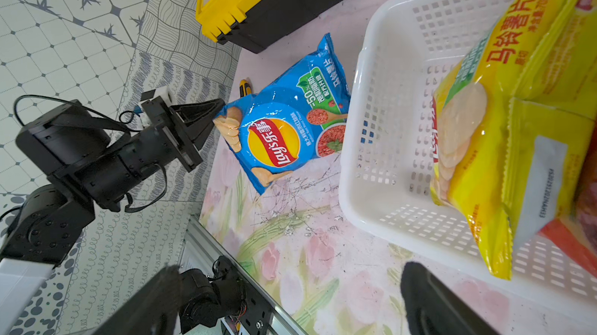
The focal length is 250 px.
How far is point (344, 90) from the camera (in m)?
0.367
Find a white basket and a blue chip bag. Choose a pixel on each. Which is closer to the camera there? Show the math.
White basket: at (423, 30), depth ~ 33.2 cm
Blue chip bag: at (280, 127), depth ~ 36.8 cm
Comparison: 33.2 < 36.8
Closer to the camera: white basket
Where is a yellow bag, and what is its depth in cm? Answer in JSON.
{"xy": [515, 102], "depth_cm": 14.4}
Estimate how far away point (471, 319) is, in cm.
6.5
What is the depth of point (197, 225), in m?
0.744
